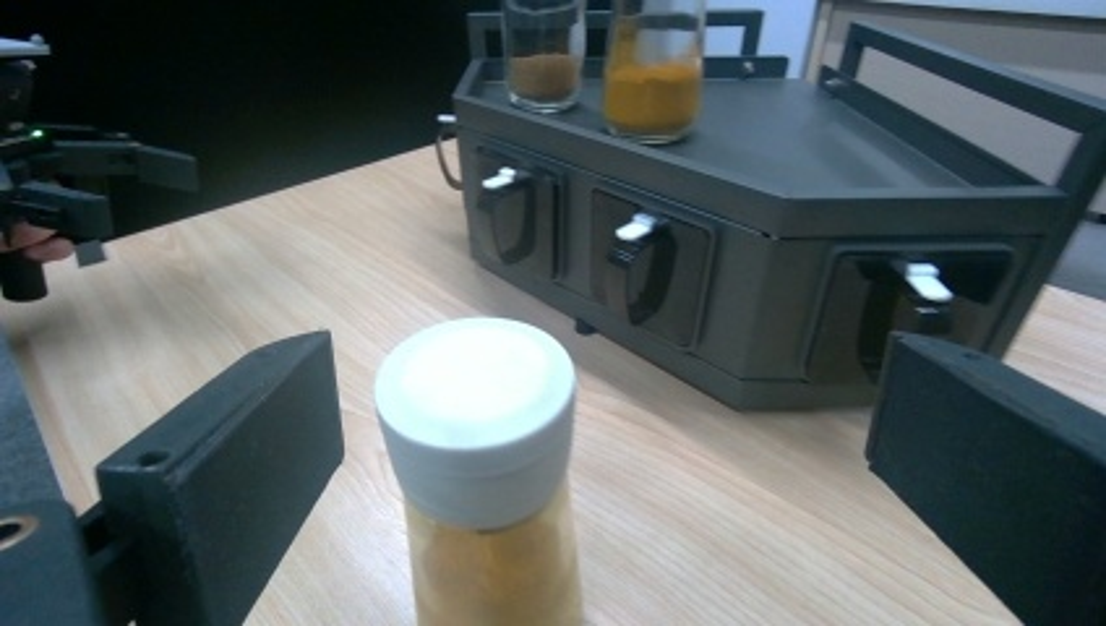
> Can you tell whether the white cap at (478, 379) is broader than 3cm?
Yes
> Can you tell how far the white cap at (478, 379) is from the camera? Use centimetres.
16.4cm from the camera.
